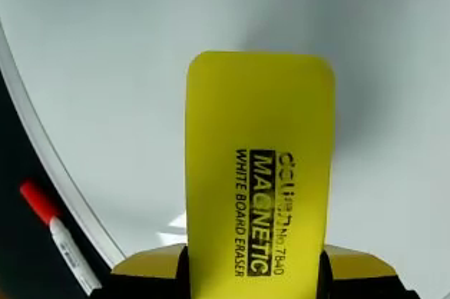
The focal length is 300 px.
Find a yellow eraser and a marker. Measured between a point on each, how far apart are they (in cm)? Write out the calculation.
Yellow eraser: at (261, 108), depth ≈ 9.3 cm
Marker: at (37, 201), depth ≈ 18.2 cm
Gap across the image ≈ 18.0 cm
Depth gap = 18.2 - 9.3 = 8.9 cm
Total distance = √(gap across the image² + depth gap²) = √(18.0² + 8.9²) = 20.1 cm
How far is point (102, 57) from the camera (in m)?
0.18
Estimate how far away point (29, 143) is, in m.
0.19
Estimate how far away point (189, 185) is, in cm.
9.0
